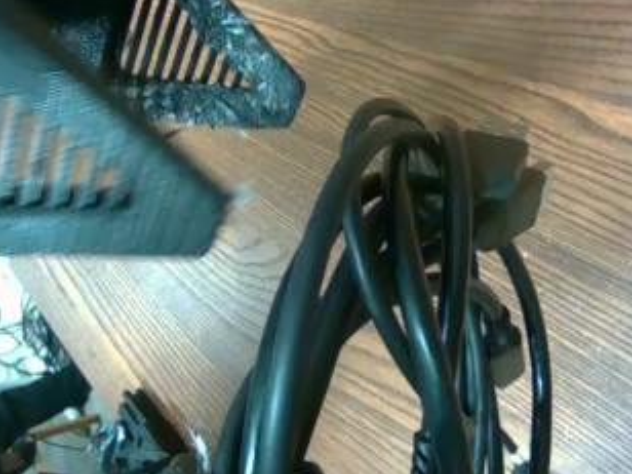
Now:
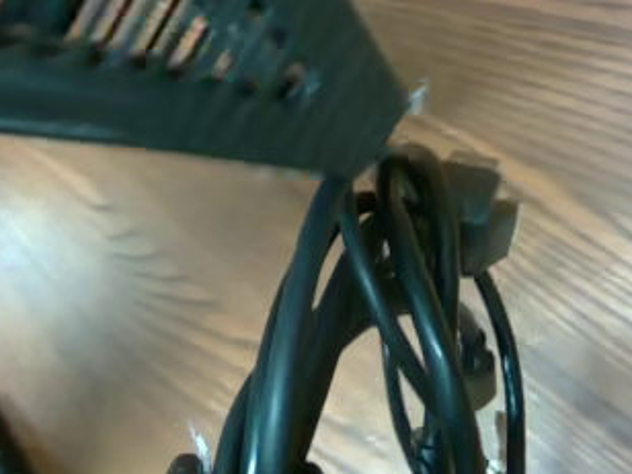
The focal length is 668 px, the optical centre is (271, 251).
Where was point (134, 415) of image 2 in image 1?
hidden
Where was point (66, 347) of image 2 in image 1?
[216, 354]
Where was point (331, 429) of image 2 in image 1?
hidden
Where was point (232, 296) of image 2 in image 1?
hidden
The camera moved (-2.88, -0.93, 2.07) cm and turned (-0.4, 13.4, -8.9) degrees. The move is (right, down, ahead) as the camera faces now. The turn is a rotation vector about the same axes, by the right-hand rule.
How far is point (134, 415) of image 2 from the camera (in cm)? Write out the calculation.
Same point in image 1: hidden, so can't triangulate
Estimated depth: about 45.6 cm
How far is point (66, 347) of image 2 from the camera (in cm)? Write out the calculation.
Same point in image 1: (216, 354)
Lens distortion: small
With the camera's turn undone = (216, 354) rotated by (0.4, -13.4, 8.9) degrees = (37, 332)
Disparity in x = 37 - 66 = -29 px
Pixels from centre = 37 - 271 = -234 px
Depth = (focal length * move right - pixels from centre * move ahead) / disparity = (668 * (-2.88) - (-234) * 2.07) / (-29) = (-1923.84 - (-484.38)) / (-29) = -1439.46 / (-29) = 49.6 cm
